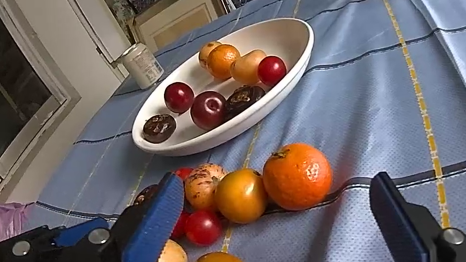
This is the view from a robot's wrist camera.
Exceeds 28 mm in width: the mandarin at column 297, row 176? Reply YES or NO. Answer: YES.
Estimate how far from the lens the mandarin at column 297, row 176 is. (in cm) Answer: 17.8 cm.
